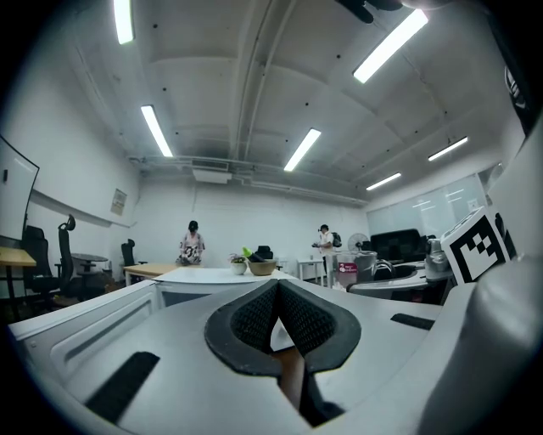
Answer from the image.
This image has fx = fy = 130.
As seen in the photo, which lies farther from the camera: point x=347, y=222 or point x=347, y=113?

Out of point x=347, y=222 and point x=347, y=113, the one further from the camera is point x=347, y=222.

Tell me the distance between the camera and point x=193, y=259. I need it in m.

The camera sees point x=193, y=259 at a depth of 2.12 metres.

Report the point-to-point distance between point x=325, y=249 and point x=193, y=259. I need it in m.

Between point x=325, y=249 and point x=193, y=259, the distance is 2.95 metres.

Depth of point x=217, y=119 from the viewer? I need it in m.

In this image, the depth of point x=217, y=119 is roughly 2.09 metres.

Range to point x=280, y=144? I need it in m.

The depth at point x=280, y=144 is 3.04 metres.

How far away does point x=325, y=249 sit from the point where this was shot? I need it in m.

The distance from the camera to point x=325, y=249 is 3.05 metres.

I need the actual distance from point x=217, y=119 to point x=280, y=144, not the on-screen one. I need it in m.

The 3D distance between point x=217, y=119 and point x=280, y=144 comes to 1.61 metres.

